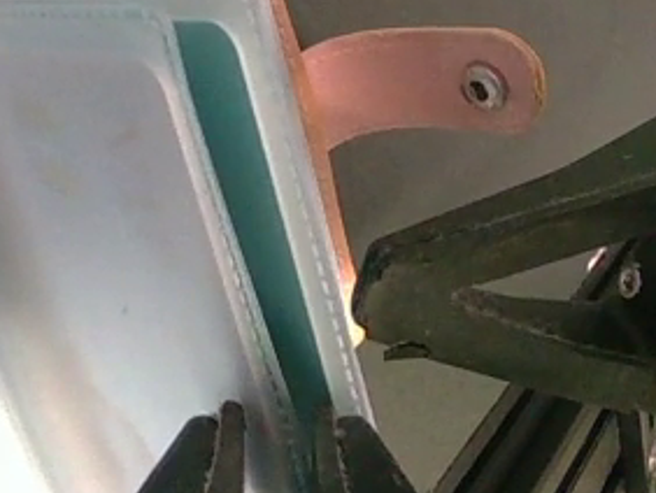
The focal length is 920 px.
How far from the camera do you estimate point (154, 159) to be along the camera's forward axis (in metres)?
0.083

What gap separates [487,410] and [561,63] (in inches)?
4.47

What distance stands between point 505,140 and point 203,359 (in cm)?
18.9

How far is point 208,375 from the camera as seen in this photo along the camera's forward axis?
0.094 m

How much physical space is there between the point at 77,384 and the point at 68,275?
0.017m

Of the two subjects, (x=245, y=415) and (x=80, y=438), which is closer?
(x=245, y=415)

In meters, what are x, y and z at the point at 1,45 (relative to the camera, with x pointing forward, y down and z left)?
(0.093, -0.021, 0.034)

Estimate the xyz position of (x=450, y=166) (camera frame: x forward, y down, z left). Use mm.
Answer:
(239, -21, -31)

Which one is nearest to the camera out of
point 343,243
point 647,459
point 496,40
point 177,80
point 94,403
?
point 177,80

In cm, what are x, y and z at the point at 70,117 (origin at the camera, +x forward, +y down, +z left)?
(8.8, -1.3, 2.5)

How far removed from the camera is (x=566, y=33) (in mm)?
298

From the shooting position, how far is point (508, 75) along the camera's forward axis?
0.168 meters

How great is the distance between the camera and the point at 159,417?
0.104m

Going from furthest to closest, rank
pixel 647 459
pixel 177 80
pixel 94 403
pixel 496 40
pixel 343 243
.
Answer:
pixel 647 459, pixel 343 243, pixel 496 40, pixel 94 403, pixel 177 80

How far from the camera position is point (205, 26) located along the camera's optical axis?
3.11 inches

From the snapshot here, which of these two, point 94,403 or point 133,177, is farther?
point 94,403

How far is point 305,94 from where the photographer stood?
0.178 meters

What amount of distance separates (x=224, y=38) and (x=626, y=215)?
83 millimetres

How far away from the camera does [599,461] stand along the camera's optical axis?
0.349 m

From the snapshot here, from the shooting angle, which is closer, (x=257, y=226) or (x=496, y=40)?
(x=257, y=226)

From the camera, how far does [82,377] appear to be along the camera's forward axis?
111 mm

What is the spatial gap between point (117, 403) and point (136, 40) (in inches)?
1.90
